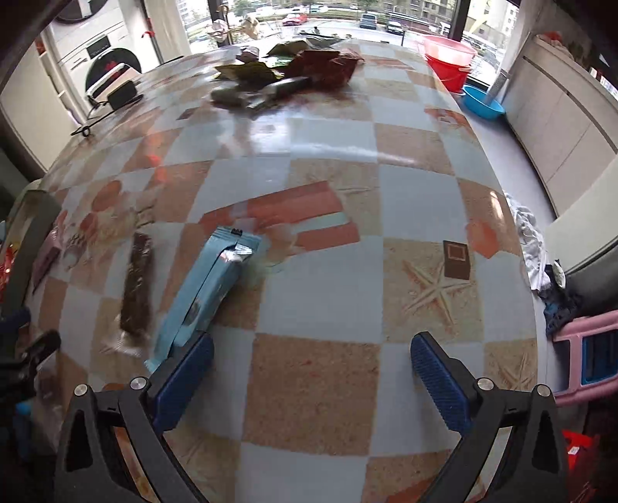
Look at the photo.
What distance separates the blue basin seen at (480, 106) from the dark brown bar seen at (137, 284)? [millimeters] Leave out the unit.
1888
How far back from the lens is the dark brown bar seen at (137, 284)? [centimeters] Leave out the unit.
12.0
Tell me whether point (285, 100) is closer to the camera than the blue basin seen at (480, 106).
yes
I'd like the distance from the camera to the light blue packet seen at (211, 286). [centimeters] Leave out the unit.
11.3
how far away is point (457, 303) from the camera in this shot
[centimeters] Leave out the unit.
11.8
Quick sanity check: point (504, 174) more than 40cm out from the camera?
yes
